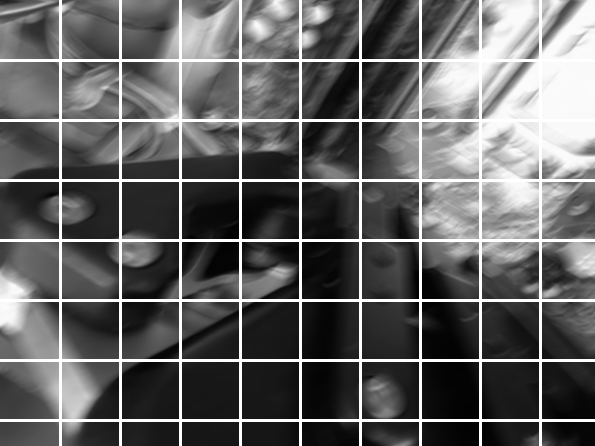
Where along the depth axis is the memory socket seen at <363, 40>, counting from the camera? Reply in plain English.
Roughly 157 millimeters.

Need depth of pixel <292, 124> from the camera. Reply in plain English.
I'd estimate 186 millimeters.

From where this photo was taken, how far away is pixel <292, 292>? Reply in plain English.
The depth is 88 millimeters.

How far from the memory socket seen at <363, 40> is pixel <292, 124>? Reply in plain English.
They're about 44 millimeters apart.

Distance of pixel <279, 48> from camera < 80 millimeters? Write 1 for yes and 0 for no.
0

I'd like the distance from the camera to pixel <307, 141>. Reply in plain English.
Pixel <307, 141> sits about 186 millimeters away.

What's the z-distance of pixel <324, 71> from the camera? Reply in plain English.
Somewhere near 161 millimeters.

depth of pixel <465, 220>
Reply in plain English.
It's 205 millimeters away.

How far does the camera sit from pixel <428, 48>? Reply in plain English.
About 155 millimeters.

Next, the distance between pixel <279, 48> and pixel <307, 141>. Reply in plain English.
Estimated: 37 millimeters.

